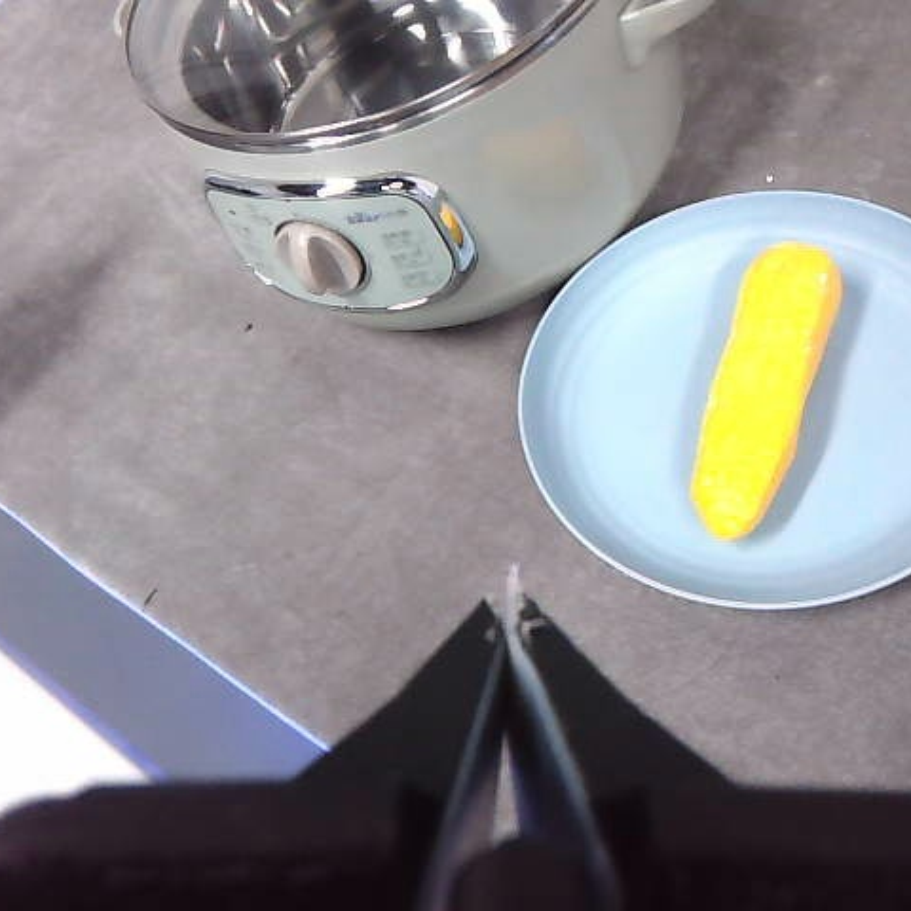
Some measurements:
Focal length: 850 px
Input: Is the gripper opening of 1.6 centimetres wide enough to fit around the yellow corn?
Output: No.
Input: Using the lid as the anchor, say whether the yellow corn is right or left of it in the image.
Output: right
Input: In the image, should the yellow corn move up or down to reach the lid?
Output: up
